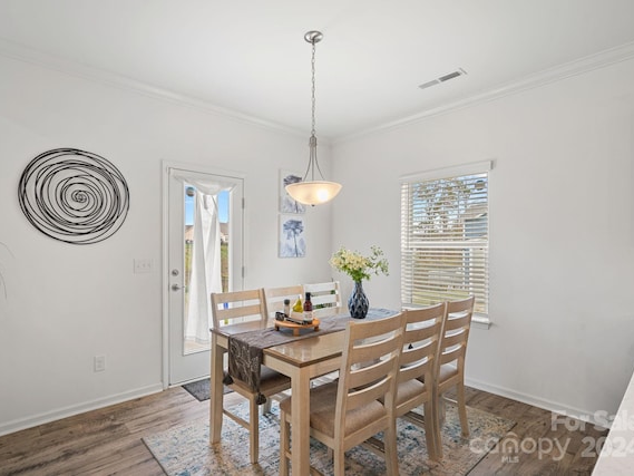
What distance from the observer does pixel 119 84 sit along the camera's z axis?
9.91 feet

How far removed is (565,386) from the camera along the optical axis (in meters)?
2.86

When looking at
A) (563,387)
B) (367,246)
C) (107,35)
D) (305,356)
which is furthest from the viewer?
(367,246)

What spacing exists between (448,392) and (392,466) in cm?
143

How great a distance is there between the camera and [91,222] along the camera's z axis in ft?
9.42

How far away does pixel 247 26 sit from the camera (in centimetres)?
234

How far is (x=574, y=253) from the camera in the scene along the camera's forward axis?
284 cm

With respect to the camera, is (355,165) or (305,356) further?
(355,165)

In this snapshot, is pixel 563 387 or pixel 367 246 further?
pixel 367 246

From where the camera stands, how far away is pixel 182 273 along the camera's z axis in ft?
11.2

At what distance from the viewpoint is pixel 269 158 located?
4158mm

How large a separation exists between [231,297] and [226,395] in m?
1.07

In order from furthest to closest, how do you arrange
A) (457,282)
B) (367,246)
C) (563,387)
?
1. (367,246)
2. (457,282)
3. (563,387)

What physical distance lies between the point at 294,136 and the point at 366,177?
99 centimetres

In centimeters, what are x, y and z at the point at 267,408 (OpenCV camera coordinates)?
(-38, 131, 282)

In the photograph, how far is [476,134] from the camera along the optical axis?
3411 millimetres

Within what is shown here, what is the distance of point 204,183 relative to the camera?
11.7 ft

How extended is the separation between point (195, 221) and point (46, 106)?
1439 millimetres

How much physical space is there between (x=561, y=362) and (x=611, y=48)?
2.31 meters

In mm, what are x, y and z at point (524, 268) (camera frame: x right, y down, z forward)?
(1727, 251, 3108)

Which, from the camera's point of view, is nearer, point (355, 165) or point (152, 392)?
point (152, 392)

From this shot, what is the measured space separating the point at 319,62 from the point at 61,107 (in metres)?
1.99

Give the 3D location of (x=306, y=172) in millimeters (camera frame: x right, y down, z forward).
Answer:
(-121, -770, 4307)
